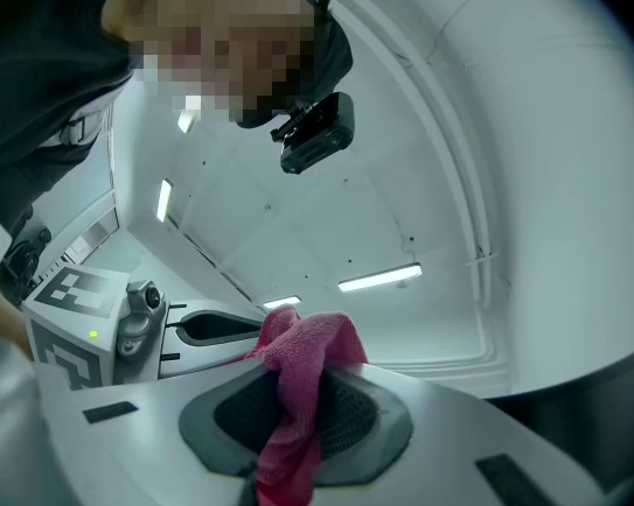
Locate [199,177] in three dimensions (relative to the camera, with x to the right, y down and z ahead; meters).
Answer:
(-2.114, -1.435, 2.737)

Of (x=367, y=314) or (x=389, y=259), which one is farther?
(x=367, y=314)

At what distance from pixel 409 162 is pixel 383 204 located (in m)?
0.571

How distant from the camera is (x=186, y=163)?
259.1cm

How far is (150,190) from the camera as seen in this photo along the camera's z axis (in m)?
2.711

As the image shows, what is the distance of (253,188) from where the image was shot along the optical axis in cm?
253.3

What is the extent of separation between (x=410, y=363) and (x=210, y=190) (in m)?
4.487

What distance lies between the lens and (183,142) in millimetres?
2328

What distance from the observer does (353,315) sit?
3.449 meters

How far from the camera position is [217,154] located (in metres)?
2.349

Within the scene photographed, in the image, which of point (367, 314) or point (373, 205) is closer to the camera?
point (373, 205)

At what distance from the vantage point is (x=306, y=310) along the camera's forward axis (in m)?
4.116

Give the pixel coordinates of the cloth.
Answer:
[304, 355]

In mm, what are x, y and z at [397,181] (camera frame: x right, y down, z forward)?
(912, -815, 1890)

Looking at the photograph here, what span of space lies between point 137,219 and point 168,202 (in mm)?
1772

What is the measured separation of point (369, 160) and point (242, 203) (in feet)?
6.736

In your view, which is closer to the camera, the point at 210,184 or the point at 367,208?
the point at 367,208

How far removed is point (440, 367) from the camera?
6.681ft
